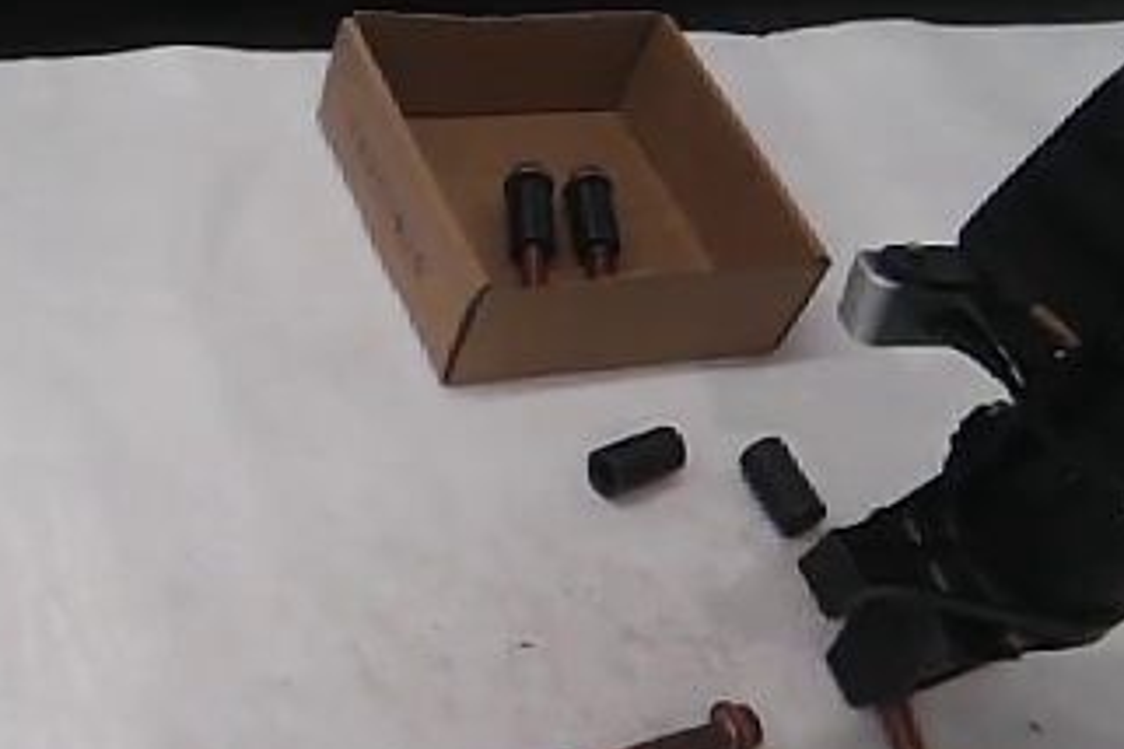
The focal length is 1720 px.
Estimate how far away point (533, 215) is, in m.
0.686
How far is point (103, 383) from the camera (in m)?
0.601
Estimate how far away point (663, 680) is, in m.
0.573
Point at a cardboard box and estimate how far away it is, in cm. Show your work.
Location: (435, 103)
Edge pixels: (357, 205), (768, 164)
Apparent size = √((768 − 357)² + (205 − 164)²) = 413 px
Physical size ≈ 16.3 cm
Distance from the camera = focal length × physical size / apparent size = 1720 × 16.3 / 413 = 67.9 cm
